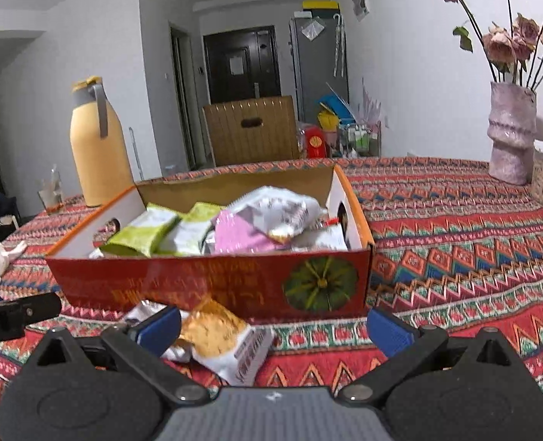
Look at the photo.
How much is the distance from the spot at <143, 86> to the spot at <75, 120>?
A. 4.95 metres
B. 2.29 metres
B
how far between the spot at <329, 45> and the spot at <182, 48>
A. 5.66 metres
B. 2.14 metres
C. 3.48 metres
B
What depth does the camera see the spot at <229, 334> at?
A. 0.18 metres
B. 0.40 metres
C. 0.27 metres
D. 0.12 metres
A
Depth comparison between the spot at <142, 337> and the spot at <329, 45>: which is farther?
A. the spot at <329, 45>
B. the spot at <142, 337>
A
